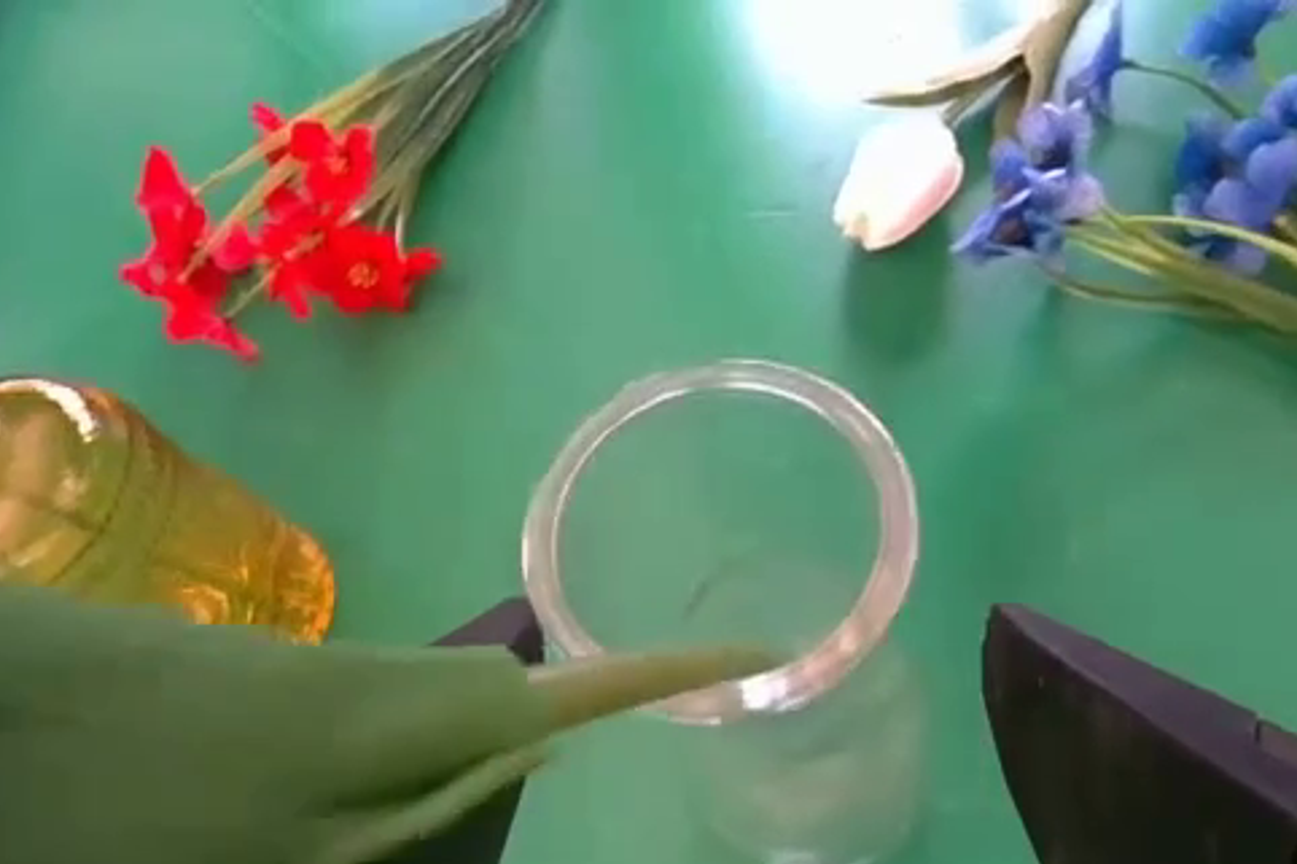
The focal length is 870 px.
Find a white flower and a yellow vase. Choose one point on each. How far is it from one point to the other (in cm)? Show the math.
White flower: pixel (908, 165), depth ≈ 29.4 cm
Yellow vase: pixel (17, 480), depth ≈ 19.2 cm
Offset across the image ≈ 24.9 cm
Depth offset = 29.4 − 19.2 = 10.2 cm
Total distance = √(offset across the image² + depth offset²) = √(24.9² + 10.2²) = 26.9 cm
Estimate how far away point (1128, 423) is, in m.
0.266
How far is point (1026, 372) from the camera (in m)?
0.280
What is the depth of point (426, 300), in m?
0.345
